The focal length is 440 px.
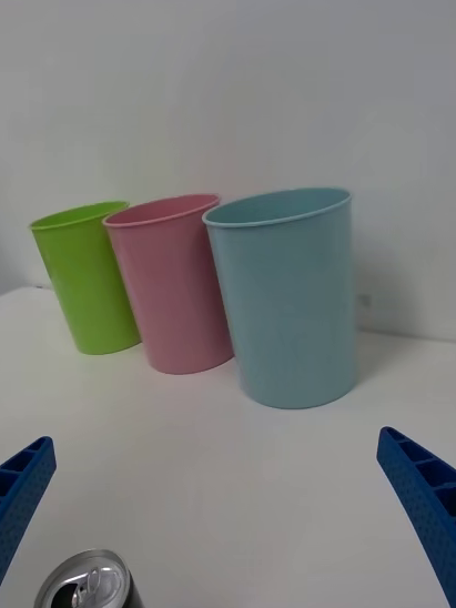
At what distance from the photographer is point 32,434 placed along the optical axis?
0.542 meters

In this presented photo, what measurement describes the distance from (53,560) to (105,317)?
0.394 metres

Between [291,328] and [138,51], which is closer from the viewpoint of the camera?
[291,328]

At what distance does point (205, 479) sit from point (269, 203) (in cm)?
33.7

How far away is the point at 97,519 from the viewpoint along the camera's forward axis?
39.8 centimetres

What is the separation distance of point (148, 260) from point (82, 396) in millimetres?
223

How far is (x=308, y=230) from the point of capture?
42.1cm

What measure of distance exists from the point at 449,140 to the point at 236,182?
29.1 cm

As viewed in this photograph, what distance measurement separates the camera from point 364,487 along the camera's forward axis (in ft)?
1.265

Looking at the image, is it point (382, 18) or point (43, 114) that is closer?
point (382, 18)

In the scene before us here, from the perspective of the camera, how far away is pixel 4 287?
1252 mm

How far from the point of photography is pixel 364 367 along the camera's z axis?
56.2 cm

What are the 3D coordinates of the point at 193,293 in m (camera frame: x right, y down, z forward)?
(-0.045, -0.014, 0.574)

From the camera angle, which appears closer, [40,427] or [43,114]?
[40,427]

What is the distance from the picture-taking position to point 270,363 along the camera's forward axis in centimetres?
49.0

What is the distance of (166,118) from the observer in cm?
69.0

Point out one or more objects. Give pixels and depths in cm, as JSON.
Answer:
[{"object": "lime green bin", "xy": [87, 275], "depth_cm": 66.8}, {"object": "pink bin", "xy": [173, 284], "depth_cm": 56.4}, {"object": "light blue bin", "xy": [289, 293], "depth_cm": 44.9}]

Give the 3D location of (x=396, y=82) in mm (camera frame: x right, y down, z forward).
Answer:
(188, -248, 500)
